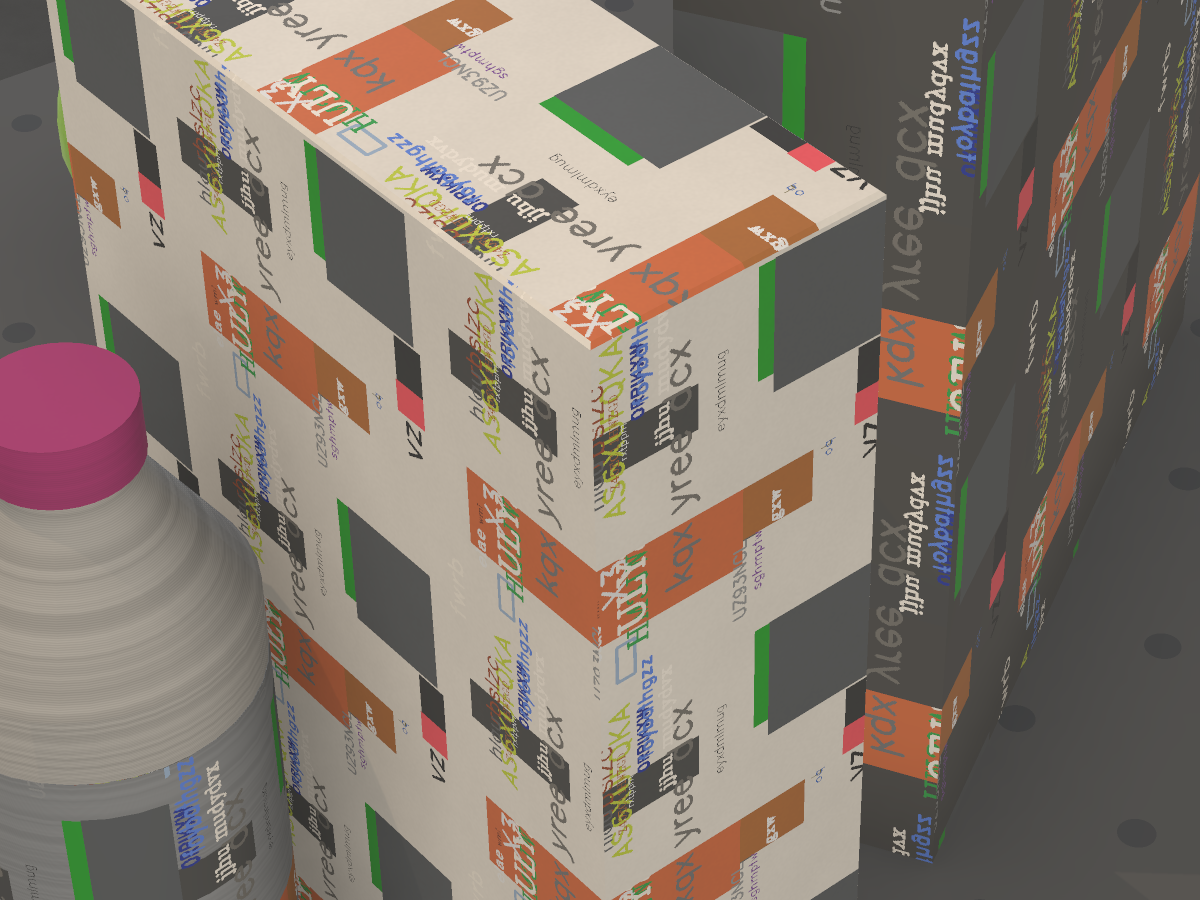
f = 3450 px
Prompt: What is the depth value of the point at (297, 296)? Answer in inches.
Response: 23.2

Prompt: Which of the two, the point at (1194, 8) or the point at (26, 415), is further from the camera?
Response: point at (1194, 8)

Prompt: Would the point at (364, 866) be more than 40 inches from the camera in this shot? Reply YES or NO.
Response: NO

